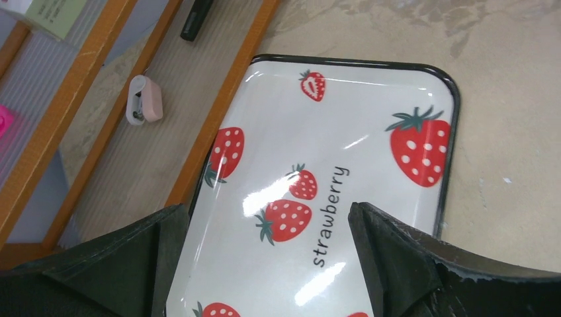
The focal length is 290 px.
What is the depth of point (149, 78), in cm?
41.8
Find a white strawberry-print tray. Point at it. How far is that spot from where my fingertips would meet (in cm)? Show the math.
Where the fingertips would meet: pixel (269, 209), depth: about 14.8 cm
White strawberry-print tray: pixel (370, 113), depth: about 31.6 cm
Ahead = object depth - fingertip depth = 31.6 - 14.8 = 16.8 cm
Right of the fingertips: about 10.4 cm
Down from the fingertips: about -7.9 cm
Total distance = sqrt(ahead^2 + right^2 + down^2) = sqrt(16.8^2 + 10.4^2 + (-7.9)^2) = 21.3 cm
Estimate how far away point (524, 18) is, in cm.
29.6
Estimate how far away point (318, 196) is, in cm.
31.1
